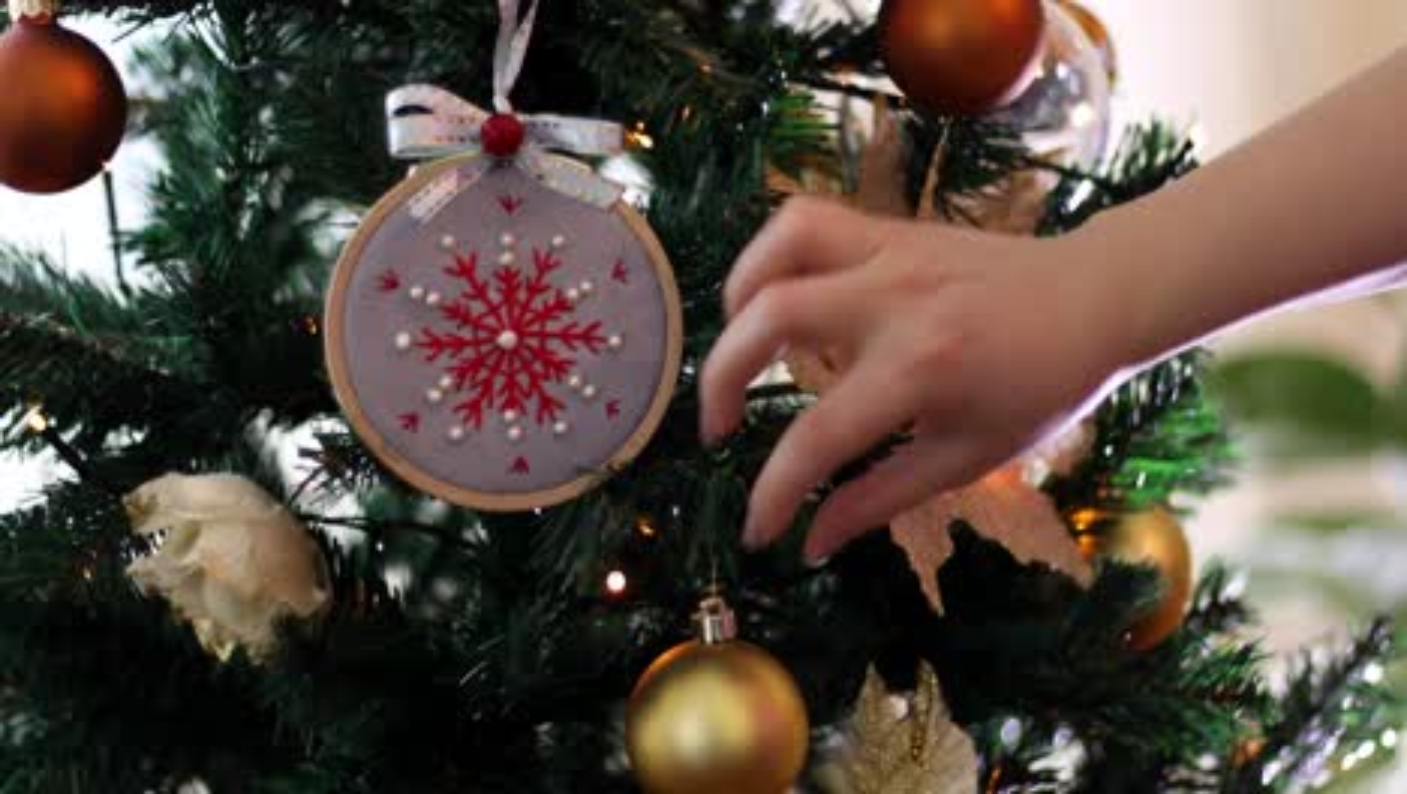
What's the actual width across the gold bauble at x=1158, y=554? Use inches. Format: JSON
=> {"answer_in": 2}
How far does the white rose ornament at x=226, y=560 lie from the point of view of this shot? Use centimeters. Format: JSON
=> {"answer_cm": 87}
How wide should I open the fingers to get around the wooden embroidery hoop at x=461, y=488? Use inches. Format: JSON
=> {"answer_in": 4}
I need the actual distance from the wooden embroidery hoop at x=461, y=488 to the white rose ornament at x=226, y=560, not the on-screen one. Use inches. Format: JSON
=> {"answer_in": 3}
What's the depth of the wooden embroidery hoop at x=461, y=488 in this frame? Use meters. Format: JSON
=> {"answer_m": 0.86}
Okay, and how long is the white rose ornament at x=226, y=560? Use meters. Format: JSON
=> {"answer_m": 0.07}
